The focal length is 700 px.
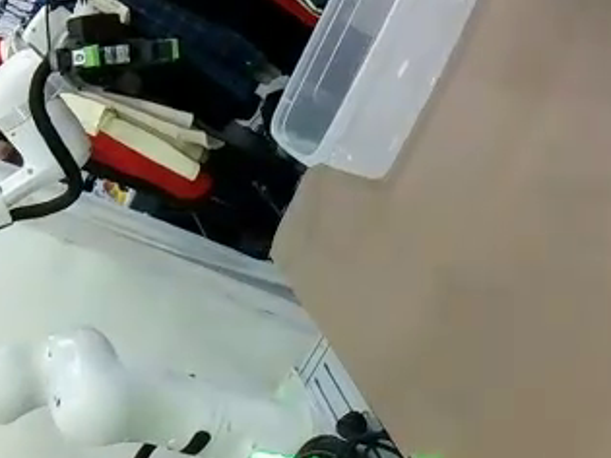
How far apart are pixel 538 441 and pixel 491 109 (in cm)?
35.6

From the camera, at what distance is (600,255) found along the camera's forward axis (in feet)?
1.68

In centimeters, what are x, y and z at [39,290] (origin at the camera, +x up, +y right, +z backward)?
(-17.2, -76.4, -191.4)

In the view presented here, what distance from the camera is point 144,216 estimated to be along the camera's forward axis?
7.637 ft

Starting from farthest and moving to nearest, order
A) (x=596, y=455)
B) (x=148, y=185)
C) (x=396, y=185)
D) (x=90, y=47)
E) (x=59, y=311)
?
(x=148, y=185), (x=59, y=311), (x=396, y=185), (x=90, y=47), (x=596, y=455)

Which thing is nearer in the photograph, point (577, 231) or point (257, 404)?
point (577, 231)

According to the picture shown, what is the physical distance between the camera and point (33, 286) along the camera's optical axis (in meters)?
1.91

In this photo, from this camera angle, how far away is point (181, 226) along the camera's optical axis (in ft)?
8.49

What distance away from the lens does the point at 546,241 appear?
57.1 centimetres

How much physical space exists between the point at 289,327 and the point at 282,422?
1.21 metres

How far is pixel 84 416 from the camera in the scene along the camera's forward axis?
831mm

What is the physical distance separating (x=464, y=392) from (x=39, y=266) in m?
1.58

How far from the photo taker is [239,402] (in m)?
0.98

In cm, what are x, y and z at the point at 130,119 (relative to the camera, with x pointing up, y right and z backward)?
(32.4, -50.1, -197.8)

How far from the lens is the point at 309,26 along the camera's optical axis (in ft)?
6.49

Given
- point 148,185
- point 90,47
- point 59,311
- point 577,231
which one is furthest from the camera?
point 148,185

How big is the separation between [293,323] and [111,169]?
30.32 inches

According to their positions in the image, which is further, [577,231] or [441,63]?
[441,63]

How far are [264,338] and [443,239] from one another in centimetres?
153.6

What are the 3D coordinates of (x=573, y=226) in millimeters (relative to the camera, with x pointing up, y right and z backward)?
(5, 221, -549)

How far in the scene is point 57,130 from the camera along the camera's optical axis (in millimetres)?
823

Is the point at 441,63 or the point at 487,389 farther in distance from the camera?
the point at 441,63

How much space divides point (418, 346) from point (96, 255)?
4.739ft
